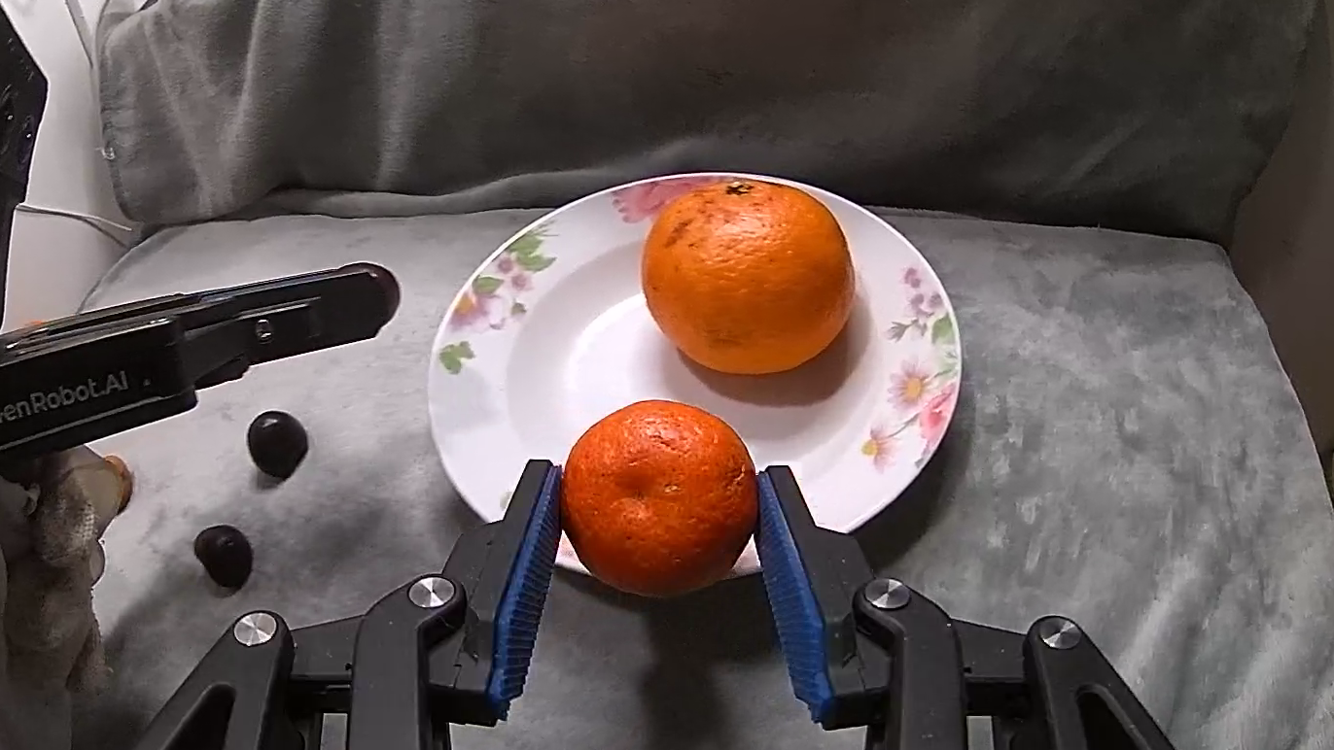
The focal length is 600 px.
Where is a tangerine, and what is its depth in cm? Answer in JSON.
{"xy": [660, 479], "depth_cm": 10.7}
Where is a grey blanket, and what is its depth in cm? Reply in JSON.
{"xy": [871, 1], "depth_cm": 20.9}
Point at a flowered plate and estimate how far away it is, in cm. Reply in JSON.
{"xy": [547, 339], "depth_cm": 22.7}
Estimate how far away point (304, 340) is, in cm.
13.2
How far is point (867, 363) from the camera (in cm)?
19.4
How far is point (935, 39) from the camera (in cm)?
21.2
